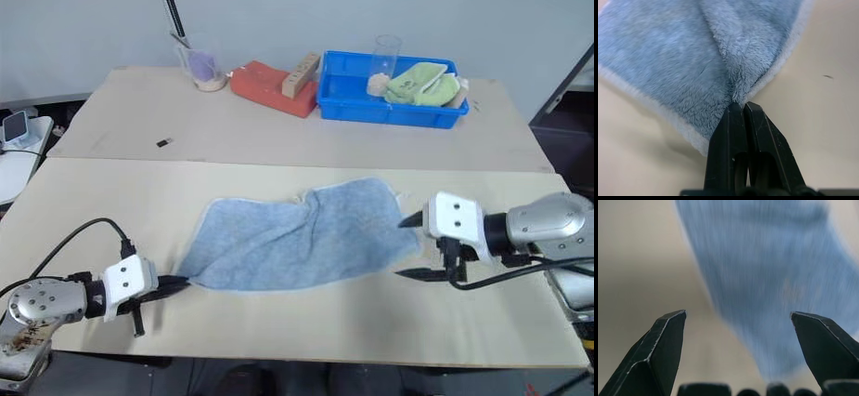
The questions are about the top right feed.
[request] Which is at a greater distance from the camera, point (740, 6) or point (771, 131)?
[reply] point (740, 6)
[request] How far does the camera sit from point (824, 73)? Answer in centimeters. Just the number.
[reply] 9.6
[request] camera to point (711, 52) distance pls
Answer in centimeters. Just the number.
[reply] 10.5
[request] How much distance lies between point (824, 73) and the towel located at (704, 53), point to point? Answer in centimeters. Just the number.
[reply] 7.6
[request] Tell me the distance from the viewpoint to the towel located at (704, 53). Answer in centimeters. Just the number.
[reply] 10.6
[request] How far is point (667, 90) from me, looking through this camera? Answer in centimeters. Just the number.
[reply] 10.4
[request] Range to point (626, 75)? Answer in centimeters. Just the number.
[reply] 11.3
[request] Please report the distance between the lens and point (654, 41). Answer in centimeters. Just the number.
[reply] 11.5
